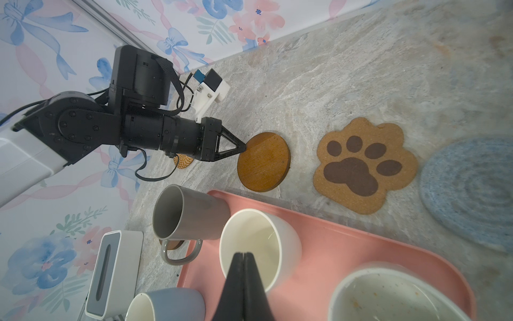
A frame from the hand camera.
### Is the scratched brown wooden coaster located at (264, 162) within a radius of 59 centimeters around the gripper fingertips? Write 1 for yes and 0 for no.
1

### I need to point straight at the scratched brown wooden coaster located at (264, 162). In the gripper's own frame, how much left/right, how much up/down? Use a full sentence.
In the gripper's own frame, pointing the fingers straight at the scratched brown wooden coaster located at (264, 162) calls for a shift of 4.3 centimeters to the right and 6.5 centimeters down.

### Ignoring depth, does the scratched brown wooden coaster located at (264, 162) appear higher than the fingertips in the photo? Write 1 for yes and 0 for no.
1.

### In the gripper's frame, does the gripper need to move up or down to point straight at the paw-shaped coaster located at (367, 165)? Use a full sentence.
For pointing at the paw-shaped coaster located at (367, 165), the required vertical shift in the tool frame is down.

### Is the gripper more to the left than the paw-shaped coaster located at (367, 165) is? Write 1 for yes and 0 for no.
1

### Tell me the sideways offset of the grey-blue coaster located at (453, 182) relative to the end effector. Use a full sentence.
Lining my fingers up with the grey-blue coaster located at (453, 182) takes a sideways move of 22.5 centimeters to the right.

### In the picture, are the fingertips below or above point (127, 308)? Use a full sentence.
In the picture, the fingertips are above point (127, 308).

